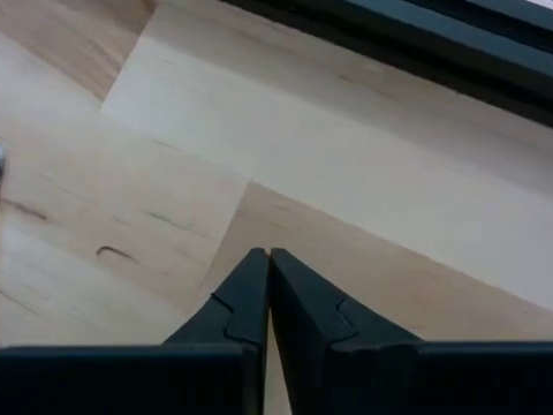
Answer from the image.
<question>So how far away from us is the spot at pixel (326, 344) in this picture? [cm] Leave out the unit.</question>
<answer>6.3</answer>
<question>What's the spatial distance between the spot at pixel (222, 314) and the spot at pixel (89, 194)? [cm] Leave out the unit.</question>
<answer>6.9</answer>
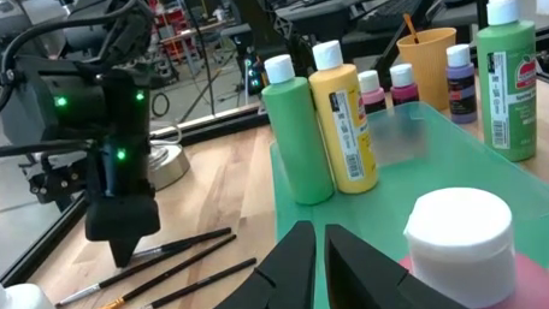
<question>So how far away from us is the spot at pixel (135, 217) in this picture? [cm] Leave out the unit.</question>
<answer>38.5</answer>
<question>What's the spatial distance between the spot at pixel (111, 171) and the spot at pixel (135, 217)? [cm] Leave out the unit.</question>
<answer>5.1</answer>
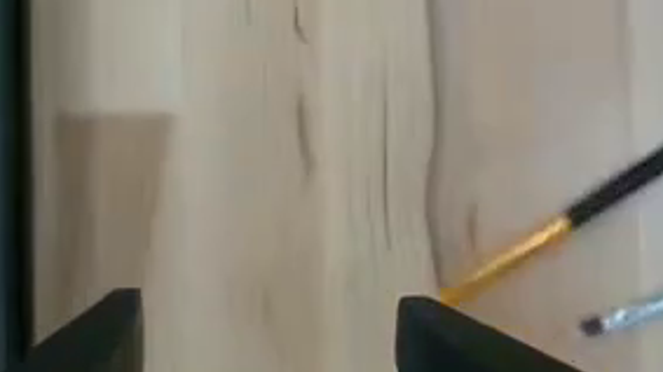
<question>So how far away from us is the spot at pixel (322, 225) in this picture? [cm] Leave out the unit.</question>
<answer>23.5</answer>
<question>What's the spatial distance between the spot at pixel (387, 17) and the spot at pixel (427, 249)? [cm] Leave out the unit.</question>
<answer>7.0</answer>
